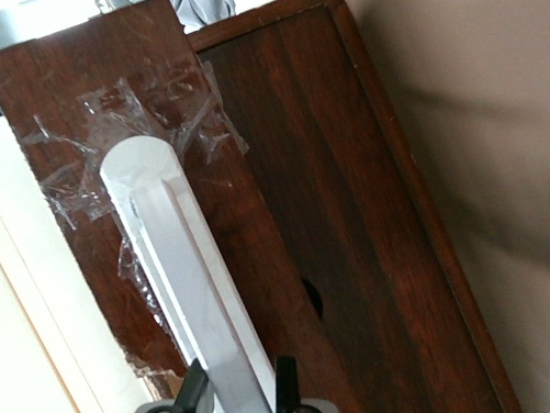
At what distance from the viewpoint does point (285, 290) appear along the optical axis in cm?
19.5

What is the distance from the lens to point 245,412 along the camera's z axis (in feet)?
0.47

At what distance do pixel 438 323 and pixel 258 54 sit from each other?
8.53 inches

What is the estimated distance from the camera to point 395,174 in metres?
0.28

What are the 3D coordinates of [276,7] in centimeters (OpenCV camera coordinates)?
(0.1, -12.3, 26.6)

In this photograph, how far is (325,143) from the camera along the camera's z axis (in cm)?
27.3

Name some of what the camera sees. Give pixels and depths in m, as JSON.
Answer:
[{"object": "long white bar handle", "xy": [186, 271], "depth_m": 0.145}, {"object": "dark wooden framed panel", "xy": [354, 237], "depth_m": 0.279}]

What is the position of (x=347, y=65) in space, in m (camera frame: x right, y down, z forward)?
(0.046, -0.090, 0.276)

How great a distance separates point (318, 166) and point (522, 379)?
201mm

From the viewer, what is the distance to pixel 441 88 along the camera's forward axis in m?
0.24

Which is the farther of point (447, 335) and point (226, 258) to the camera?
point (447, 335)

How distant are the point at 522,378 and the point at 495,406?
3.9 centimetres

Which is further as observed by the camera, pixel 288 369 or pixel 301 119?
pixel 301 119

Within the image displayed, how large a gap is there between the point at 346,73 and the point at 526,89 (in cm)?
11.6

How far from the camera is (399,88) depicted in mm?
278

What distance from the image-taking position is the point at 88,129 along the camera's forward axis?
0.581 feet

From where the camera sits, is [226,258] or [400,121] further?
[400,121]

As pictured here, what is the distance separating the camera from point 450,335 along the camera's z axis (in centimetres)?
29.7
